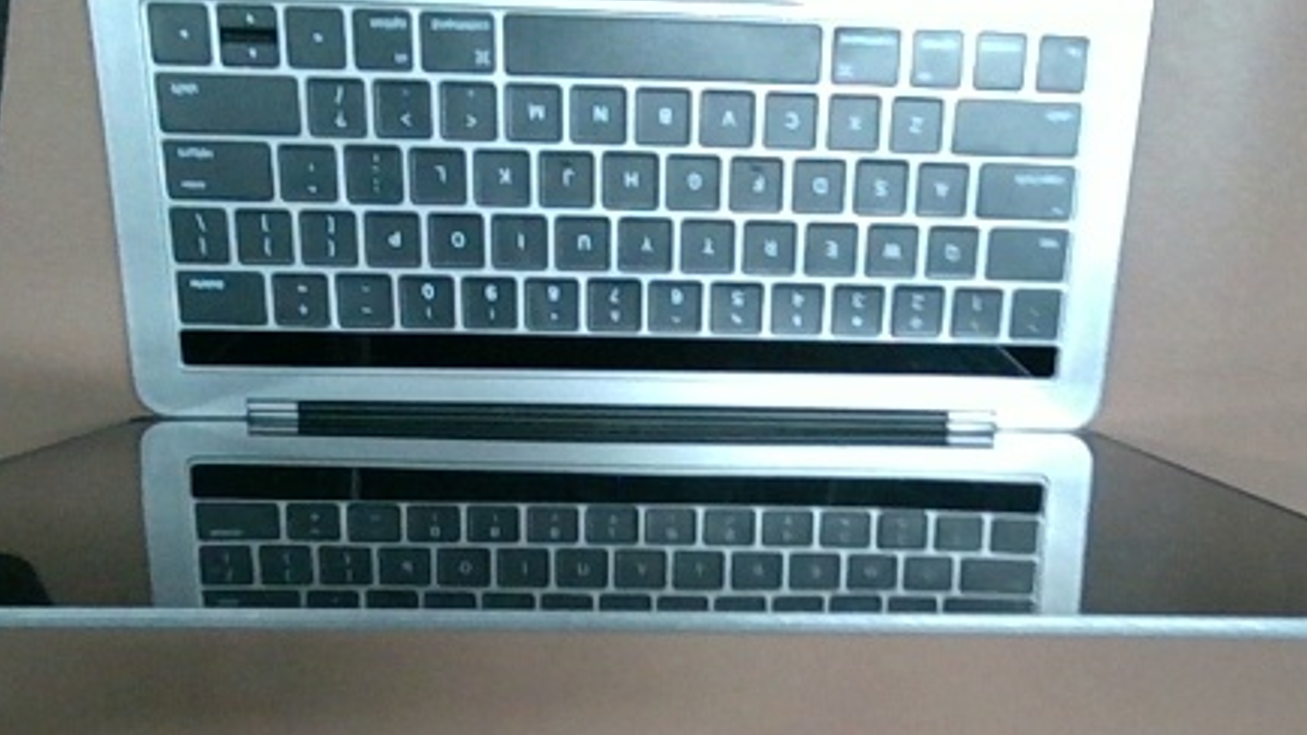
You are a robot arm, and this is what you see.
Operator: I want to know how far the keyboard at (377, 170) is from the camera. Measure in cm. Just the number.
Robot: 34.1
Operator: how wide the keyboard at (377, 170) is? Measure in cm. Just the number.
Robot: 9.1
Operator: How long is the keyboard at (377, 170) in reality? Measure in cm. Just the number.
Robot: 27.2
